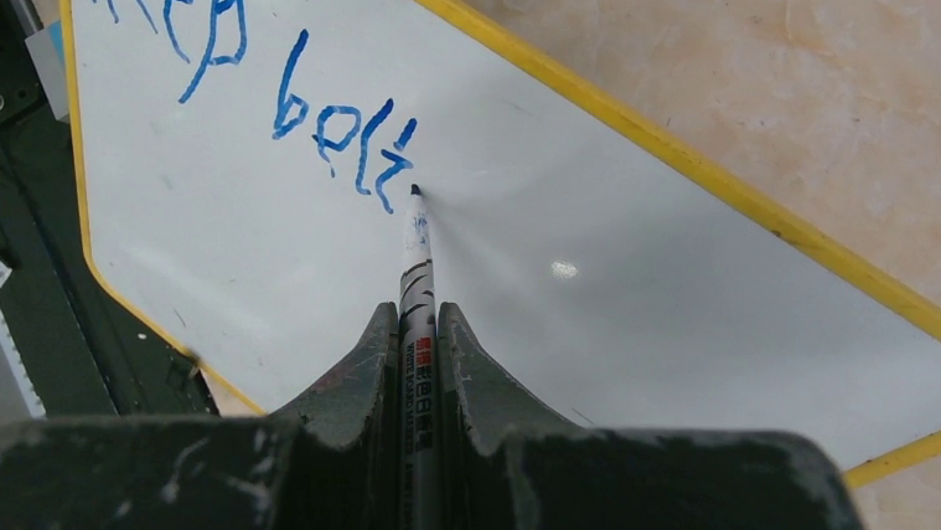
From the end effector fingertips to the marker it is 3cm.
In the gripper's forward direction, the gap from the tips to the yellow strip at <626, 122> measures 4cm.
The Euclidean distance from the gripper fingertips to the board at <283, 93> is 10cm.
